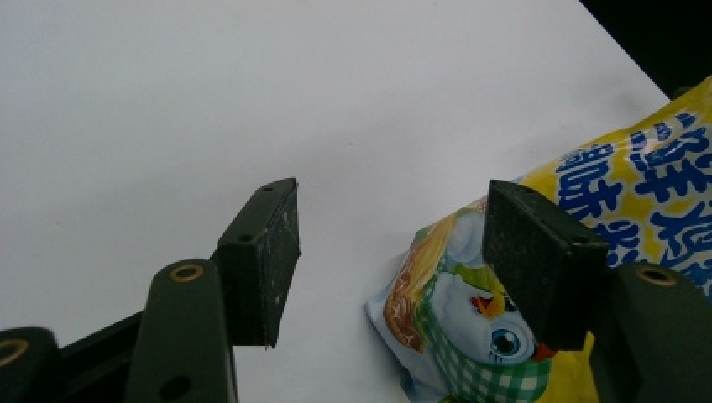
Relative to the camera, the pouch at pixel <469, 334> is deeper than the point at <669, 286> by 8.0 centimeters.
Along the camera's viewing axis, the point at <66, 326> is 15.5 centimeters out.
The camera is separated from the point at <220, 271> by 7.3 centimeters.
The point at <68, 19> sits 22.1 centimeters from the camera.
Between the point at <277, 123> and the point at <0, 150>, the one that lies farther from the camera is the point at <277, 123>.
